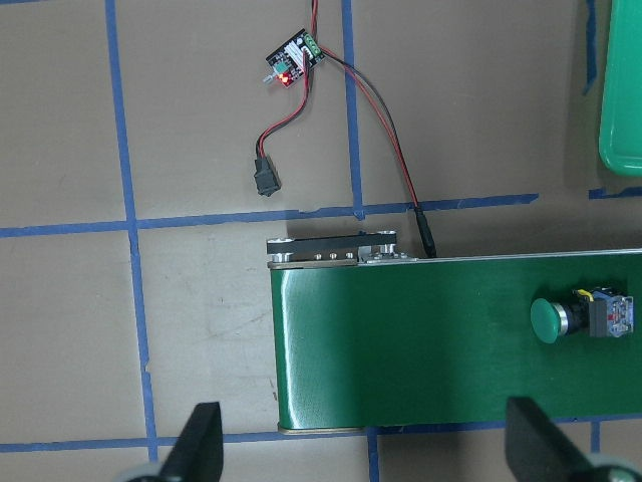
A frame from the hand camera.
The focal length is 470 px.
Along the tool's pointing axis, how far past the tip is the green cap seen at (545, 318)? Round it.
Around 24 centimeters
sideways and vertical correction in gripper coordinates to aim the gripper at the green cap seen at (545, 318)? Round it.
Right: 18 centimeters; down: 4 centimeters
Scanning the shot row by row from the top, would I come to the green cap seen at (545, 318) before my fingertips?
Yes
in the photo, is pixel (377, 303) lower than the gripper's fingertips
No
